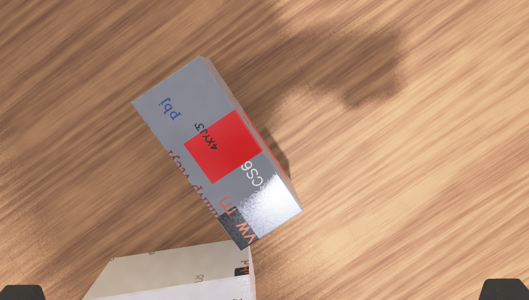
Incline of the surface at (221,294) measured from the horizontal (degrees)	0 deg
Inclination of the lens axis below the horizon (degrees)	78 deg
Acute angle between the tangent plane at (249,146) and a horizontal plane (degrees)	0 deg
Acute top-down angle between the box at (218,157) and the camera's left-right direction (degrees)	57 deg
